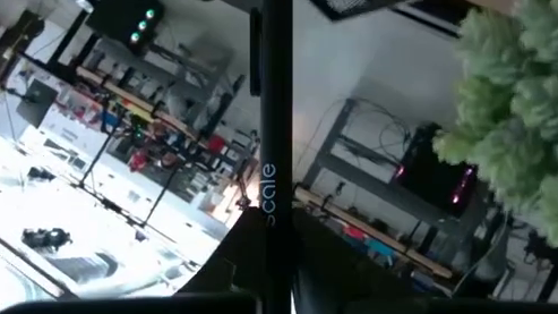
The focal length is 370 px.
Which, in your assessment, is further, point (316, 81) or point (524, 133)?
point (316, 81)

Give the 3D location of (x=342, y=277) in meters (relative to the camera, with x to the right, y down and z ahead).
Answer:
(0.012, 0.023, 0.069)

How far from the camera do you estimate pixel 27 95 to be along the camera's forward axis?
3.820m

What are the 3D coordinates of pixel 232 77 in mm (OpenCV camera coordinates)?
(-474, -797, 3693)

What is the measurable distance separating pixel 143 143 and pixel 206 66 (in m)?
1.015

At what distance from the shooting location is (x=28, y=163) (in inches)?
154.28

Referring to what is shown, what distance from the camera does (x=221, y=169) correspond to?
12.315 ft

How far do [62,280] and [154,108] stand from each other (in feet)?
5.949

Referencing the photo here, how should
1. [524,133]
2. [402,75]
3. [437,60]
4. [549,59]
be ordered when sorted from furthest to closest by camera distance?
[402,75] > [437,60] > [524,133] > [549,59]

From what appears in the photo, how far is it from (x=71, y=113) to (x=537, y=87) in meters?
4.305

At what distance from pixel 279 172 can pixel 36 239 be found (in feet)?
13.469

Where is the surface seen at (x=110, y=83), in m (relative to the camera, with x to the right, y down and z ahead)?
(-1.685, -0.734, 3.553)

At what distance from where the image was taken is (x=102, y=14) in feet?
10.650

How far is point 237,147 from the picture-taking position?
376.9 cm

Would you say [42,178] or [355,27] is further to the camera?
[42,178]

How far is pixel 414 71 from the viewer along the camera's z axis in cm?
220.1

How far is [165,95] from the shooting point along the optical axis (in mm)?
3521

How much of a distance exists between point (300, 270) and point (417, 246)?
3.223m

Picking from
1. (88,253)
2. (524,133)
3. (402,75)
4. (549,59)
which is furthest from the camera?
(88,253)

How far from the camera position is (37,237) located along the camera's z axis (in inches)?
132.68

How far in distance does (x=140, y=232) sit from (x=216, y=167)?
106.6 cm

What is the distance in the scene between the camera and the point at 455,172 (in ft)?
8.978

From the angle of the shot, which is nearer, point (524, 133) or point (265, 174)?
point (265, 174)
